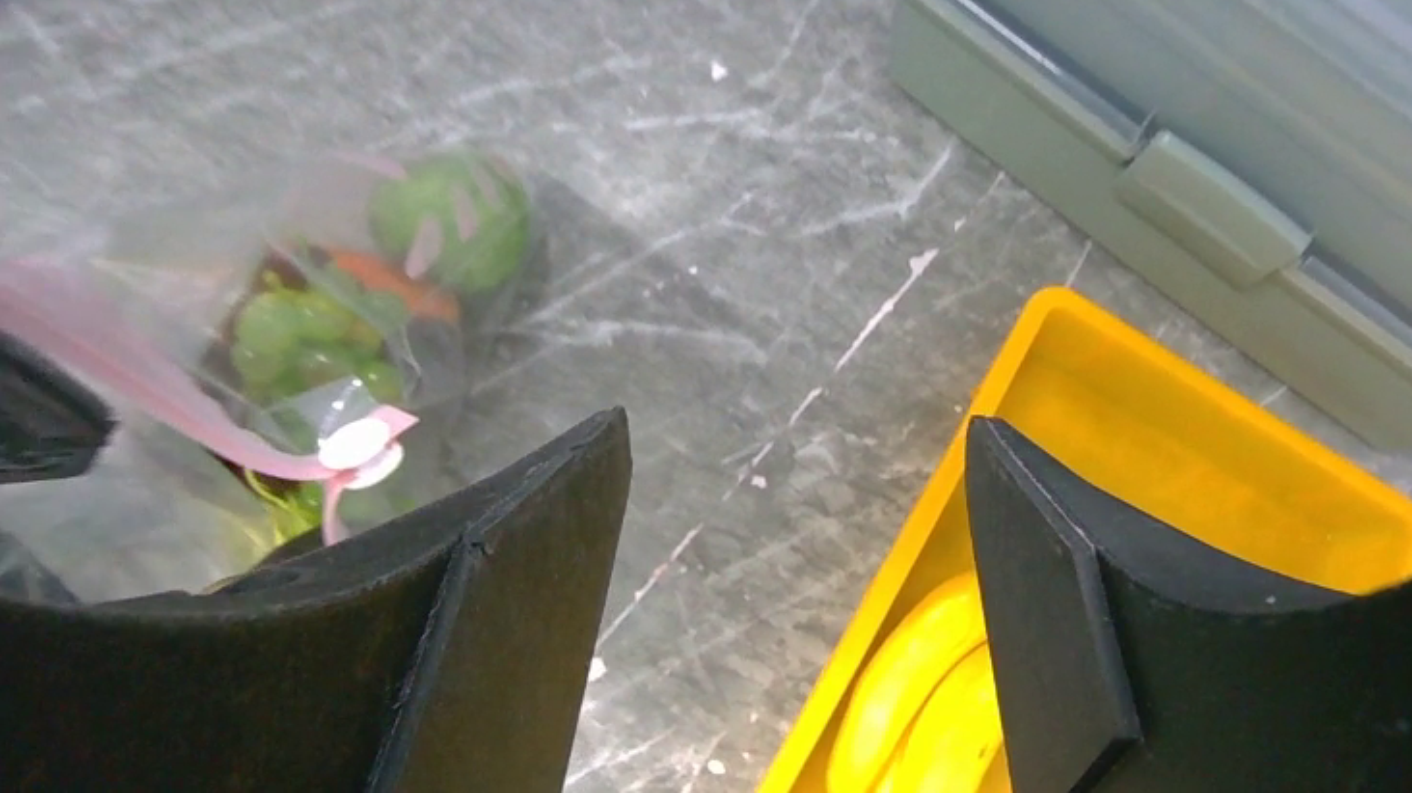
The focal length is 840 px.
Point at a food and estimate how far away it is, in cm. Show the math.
Pixel: (938, 633)
Edges: (872, 660), (925, 701)
Apparent size = sqrt((925 - 872)**2 + (701 - 660)**2) = 67 px
Actual size ~ 3.1 cm
Distance = focal length * actual size / apparent size = 840 * 3.1 / 67 = 38.9 cm
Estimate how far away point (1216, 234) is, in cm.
42.0
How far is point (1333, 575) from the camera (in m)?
0.47
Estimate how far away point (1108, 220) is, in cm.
49.3
